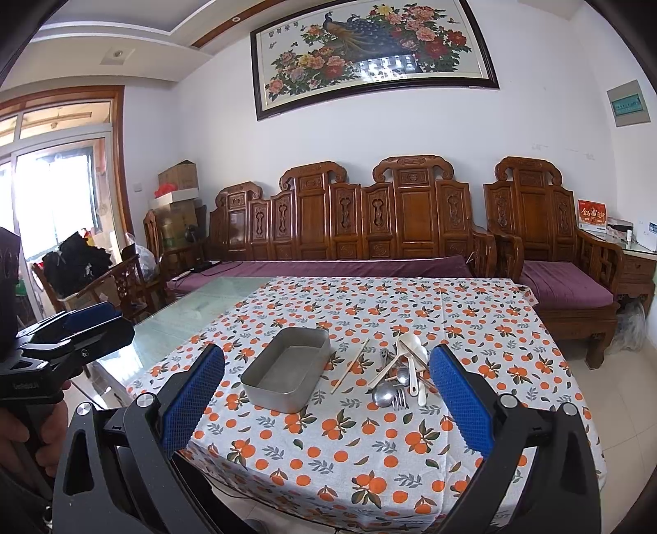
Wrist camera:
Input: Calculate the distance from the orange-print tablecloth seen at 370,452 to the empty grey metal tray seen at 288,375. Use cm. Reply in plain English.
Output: The distance of the orange-print tablecloth seen at 370,452 from the empty grey metal tray seen at 288,375 is about 24.9 centimetres.
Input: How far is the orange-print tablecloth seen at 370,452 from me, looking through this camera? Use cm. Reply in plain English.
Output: The distance from the camera to the orange-print tablecloth seen at 370,452 is 30.7 centimetres.
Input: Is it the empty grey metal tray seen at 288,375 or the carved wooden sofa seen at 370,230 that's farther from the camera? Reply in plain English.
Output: Of the empty grey metal tray seen at 288,375 and the carved wooden sofa seen at 370,230, the camera is farther from the carved wooden sofa.
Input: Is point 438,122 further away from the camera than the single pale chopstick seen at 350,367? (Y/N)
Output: Y
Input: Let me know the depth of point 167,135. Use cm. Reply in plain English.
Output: The depth of point 167,135 is 199.5 centimetres.
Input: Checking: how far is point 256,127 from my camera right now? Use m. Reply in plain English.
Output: Seen from the camera, point 256,127 lies at a depth of 1.760 metres.
